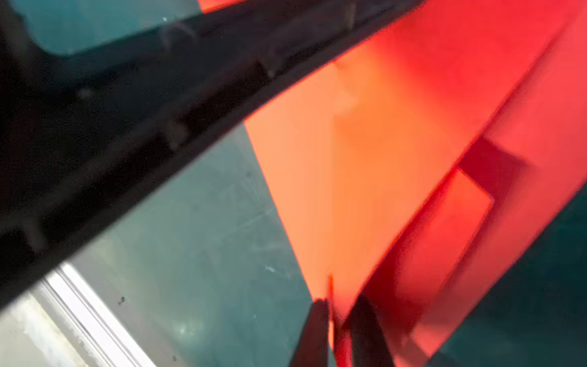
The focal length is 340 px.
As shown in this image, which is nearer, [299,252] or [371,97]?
[371,97]

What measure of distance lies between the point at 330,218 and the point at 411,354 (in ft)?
0.13

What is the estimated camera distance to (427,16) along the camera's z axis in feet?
0.19

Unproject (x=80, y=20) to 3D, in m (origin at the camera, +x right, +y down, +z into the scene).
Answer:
(-0.075, -0.055, 0.125)

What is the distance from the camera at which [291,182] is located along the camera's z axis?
96 millimetres

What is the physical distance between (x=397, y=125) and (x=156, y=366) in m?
0.19

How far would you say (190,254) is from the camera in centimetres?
14.3

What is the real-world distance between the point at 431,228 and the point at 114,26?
11.5 cm

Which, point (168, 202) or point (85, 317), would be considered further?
point (85, 317)

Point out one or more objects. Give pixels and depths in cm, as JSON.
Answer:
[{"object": "paper plane", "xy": [504, 0], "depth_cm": 5.0}]

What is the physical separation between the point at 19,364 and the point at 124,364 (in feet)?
0.68

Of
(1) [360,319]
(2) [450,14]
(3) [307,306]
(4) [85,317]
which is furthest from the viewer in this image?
(4) [85,317]

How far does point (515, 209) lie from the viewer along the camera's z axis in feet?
0.21

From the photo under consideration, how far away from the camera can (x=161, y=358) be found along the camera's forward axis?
0.20 meters

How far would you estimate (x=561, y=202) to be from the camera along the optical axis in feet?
0.19

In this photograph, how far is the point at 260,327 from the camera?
13.5cm

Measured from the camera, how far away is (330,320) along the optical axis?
9.4 cm

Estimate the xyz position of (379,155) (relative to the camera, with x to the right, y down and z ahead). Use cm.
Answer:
(2.0, -0.6, 7.5)
